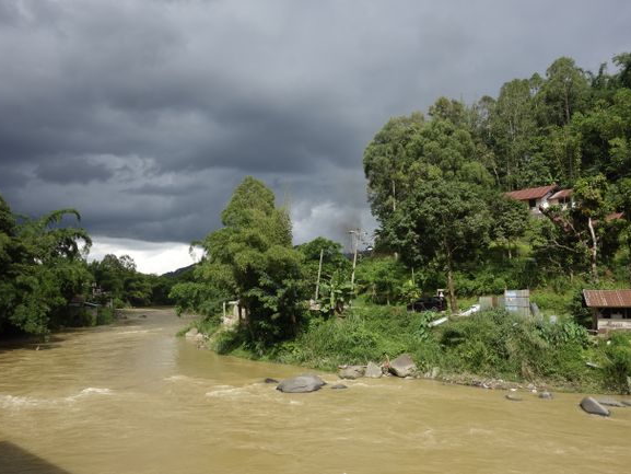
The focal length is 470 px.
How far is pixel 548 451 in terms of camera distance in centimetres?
1270

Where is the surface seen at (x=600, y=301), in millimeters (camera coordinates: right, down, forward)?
(13128, 2971, 21642)

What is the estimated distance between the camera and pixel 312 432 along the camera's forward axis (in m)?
14.4

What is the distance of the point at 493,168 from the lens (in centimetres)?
5261

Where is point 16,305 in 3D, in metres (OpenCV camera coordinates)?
(-21.22, 4.90, 32.69)

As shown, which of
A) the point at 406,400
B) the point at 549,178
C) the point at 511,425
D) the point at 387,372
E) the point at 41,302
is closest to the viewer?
the point at 511,425

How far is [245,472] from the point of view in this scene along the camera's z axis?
11.3 meters

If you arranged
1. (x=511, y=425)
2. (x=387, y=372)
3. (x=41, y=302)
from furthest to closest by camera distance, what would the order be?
1. (x=41, y=302)
2. (x=387, y=372)
3. (x=511, y=425)

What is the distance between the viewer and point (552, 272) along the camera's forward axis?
3095 cm

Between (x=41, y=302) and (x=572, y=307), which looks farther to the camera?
(x=41, y=302)

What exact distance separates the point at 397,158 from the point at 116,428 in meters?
36.7

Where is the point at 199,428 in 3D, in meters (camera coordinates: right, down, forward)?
(-3.73, 6.17, 14.92)

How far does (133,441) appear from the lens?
535 inches

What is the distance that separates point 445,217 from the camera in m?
31.3

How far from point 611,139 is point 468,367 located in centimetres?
3658

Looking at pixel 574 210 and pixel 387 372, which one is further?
pixel 574 210

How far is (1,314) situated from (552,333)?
3479 centimetres

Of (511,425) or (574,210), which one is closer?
(511,425)

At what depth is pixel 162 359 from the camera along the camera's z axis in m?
30.1

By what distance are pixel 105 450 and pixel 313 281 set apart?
659 inches

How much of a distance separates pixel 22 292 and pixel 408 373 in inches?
1099

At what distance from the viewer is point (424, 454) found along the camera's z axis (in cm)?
1252

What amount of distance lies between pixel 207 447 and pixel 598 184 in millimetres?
28565
